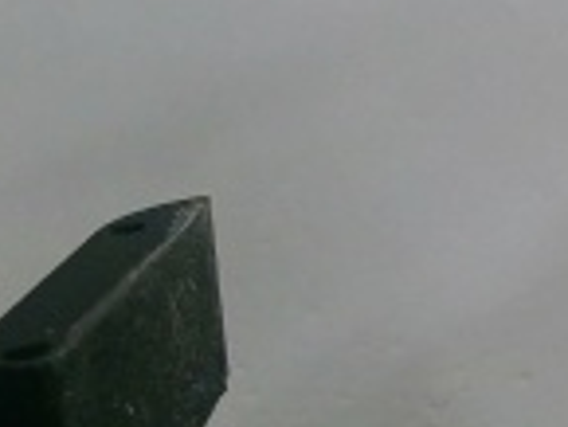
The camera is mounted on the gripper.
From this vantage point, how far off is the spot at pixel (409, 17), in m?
roughly 0.183 m
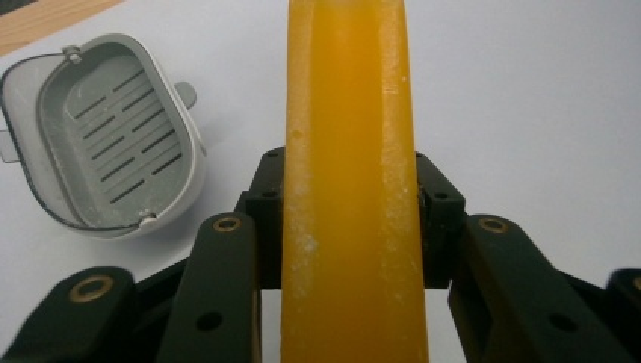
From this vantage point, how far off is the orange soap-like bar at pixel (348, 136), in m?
roughly 0.081 m
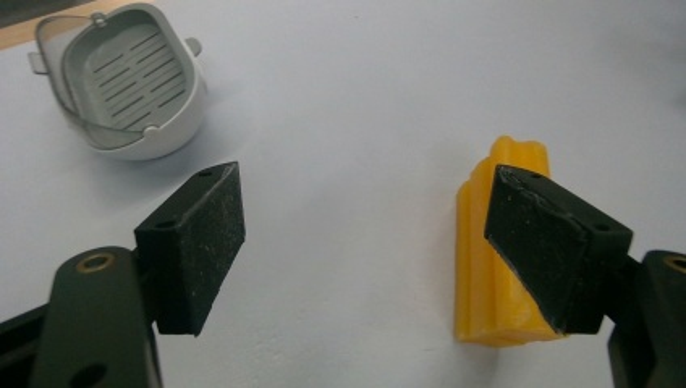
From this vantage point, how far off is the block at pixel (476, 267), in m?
roughly 0.199 m
